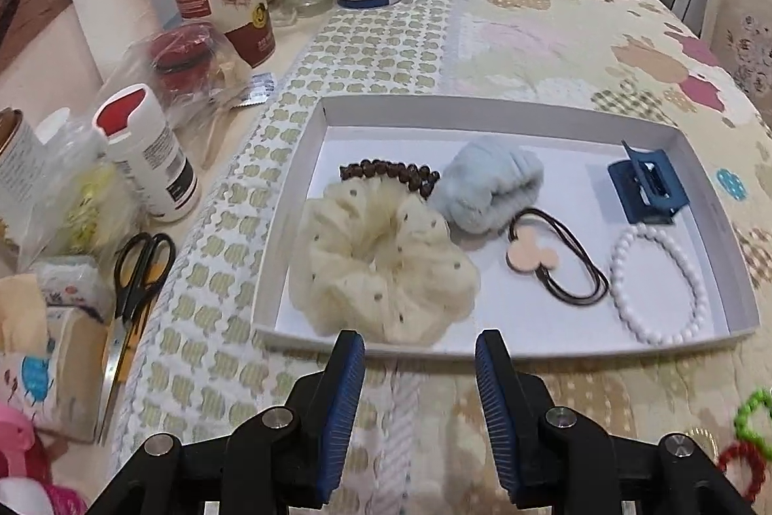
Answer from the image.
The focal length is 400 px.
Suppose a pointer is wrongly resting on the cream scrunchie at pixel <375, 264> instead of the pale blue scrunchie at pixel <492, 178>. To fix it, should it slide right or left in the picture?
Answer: right
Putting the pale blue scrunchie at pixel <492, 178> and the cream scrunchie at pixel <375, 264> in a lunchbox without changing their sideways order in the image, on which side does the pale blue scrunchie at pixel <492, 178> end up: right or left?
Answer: right
